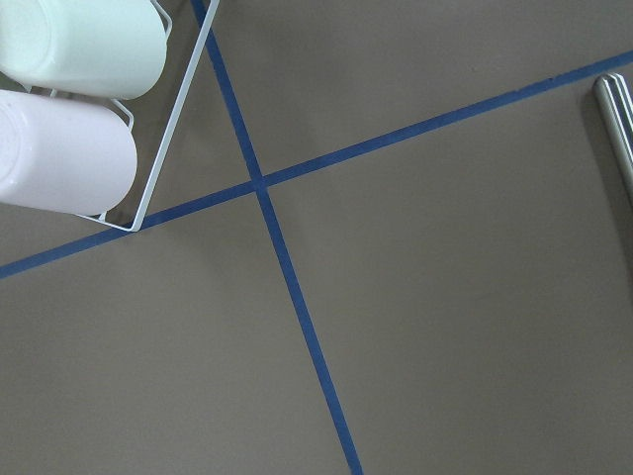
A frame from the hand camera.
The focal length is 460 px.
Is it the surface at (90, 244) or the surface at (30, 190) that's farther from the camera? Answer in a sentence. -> Between the surface at (90, 244) and the surface at (30, 190), the one lying at greater depth is the surface at (90, 244).
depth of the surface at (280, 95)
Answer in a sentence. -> Looking through the camera, the surface at (280, 95) is about 15.5 inches away.
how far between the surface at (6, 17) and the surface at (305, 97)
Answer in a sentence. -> The surface at (6, 17) and the surface at (305, 97) are 8.6 inches apart.
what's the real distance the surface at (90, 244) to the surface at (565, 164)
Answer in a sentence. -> The distance from the surface at (90, 244) to the surface at (565, 164) is 16.1 inches.
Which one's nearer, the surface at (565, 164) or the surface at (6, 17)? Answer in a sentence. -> Comparing the surface at (565, 164) with the surface at (6, 17), the nearer to the camera is the surface at (6, 17).
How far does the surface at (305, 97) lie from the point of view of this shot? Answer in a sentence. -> The camera sees the surface at (305, 97) at a depth of 15.5 inches.
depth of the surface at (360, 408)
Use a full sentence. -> The distance between the camera and the surface at (360, 408) comes out to 15.3 inches.
